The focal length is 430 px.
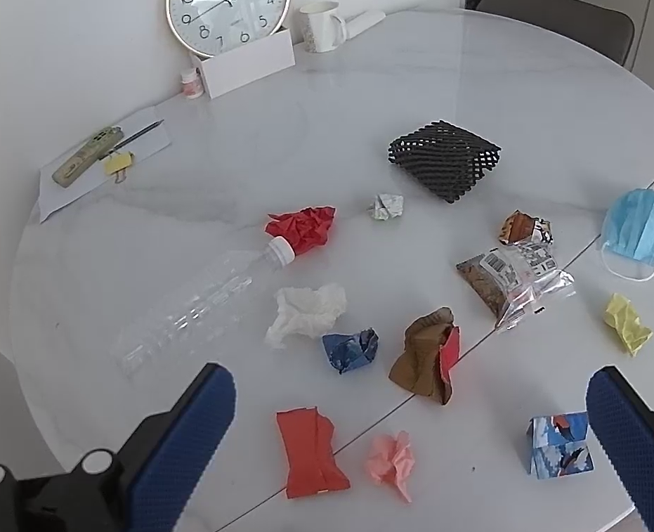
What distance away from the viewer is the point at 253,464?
364mm

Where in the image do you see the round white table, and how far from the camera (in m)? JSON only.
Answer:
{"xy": [487, 78], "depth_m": 0.717}

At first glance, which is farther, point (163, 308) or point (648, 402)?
point (163, 308)

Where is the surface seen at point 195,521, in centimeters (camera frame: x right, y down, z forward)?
(-13.1, 23.0, 33.5)

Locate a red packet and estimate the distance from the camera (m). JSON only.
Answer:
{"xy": [310, 453], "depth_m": 0.343}

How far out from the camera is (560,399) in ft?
1.143

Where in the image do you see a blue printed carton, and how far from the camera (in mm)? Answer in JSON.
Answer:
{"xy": [560, 445], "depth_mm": 299}

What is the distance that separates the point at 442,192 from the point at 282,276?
0.707 ft

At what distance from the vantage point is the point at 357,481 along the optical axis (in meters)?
0.341

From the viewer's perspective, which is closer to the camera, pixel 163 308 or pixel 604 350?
pixel 604 350

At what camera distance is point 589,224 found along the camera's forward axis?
18.41 inches

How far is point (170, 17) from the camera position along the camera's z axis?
711 mm

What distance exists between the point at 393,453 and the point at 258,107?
62.4 centimetres

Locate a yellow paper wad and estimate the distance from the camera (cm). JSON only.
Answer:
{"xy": [626, 322], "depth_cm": 35.9}

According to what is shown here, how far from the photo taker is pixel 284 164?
62.2 cm

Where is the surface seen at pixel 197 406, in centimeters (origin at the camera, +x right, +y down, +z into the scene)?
(-3.3, 3.4, 10.0)

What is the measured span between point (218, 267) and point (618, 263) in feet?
1.578

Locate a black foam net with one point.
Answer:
(443, 158)

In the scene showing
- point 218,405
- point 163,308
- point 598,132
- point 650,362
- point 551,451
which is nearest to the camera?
point 218,405

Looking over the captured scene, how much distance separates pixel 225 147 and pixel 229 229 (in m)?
0.193

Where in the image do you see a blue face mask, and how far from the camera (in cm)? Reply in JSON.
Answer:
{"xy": [641, 225], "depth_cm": 40.9}

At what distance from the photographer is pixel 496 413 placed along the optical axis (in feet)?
1.162

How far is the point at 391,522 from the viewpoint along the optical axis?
313mm
